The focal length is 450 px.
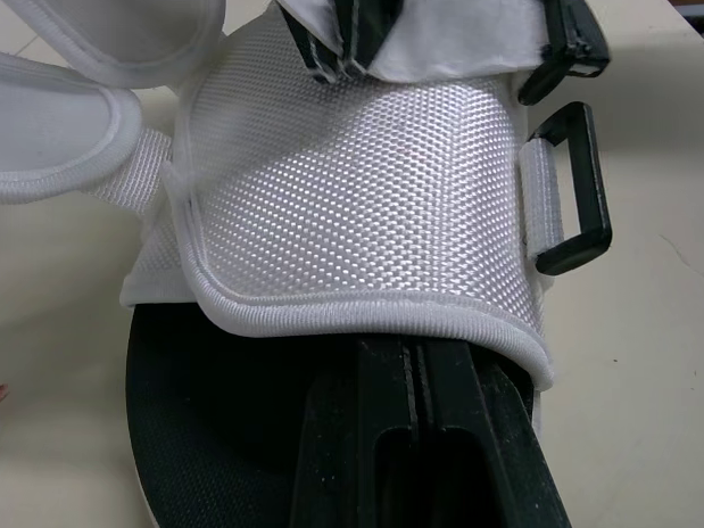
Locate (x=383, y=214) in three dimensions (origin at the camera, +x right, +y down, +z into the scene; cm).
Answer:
(0.6, -0.9, 8.1)

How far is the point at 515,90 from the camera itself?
0.360 feet

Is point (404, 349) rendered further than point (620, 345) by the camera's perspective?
No

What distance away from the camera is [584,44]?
10.4 cm

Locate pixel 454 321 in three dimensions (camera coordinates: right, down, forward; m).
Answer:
(0.016, 0.009, 0.070)

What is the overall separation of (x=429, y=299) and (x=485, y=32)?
0.230ft

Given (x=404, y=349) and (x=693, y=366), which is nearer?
(x=404, y=349)

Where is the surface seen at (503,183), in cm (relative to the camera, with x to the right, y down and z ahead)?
(3.3, -1.7, 9.6)

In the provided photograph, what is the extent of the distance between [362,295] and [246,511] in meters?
0.055

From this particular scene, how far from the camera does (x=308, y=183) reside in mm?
90

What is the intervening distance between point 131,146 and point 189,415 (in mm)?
75

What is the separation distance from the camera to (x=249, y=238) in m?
0.089

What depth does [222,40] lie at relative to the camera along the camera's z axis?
133mm

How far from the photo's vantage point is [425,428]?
6.0 centimetres

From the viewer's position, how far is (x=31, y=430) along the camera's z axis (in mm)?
129

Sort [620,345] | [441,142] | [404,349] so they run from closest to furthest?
[404,349] < [441,142] < [620,345]

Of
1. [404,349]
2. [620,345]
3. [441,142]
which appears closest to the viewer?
[404,349]

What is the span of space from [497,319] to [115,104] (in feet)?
0.385

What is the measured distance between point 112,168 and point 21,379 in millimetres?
74

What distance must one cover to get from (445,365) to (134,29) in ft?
0.398

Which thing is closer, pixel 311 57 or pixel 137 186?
pixel 311 57

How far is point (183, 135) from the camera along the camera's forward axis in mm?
123

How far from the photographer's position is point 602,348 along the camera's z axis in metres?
0.126
